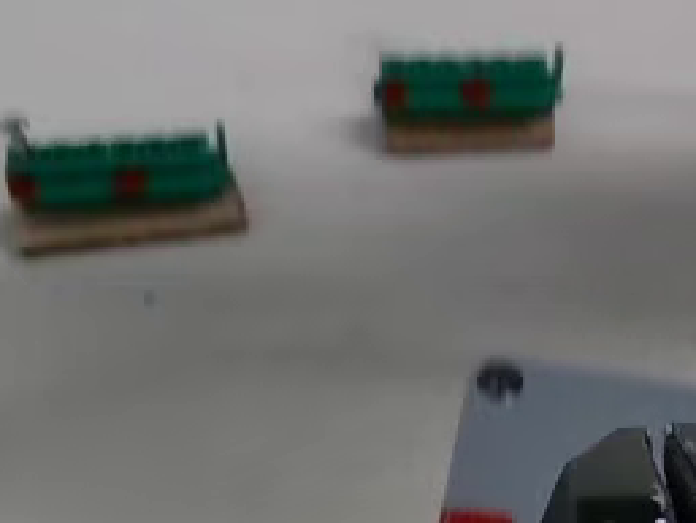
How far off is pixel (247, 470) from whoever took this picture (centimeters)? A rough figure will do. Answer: Maybe 22 centimeters.
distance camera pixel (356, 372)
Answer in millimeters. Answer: It's about 233 millimeters away.
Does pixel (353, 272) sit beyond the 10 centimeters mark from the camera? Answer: Yes
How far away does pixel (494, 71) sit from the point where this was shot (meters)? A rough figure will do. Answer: Somewhere near 0.28 meters.
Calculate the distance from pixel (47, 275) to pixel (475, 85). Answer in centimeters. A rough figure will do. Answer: 11 centimeters or so.
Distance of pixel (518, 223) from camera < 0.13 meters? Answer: No
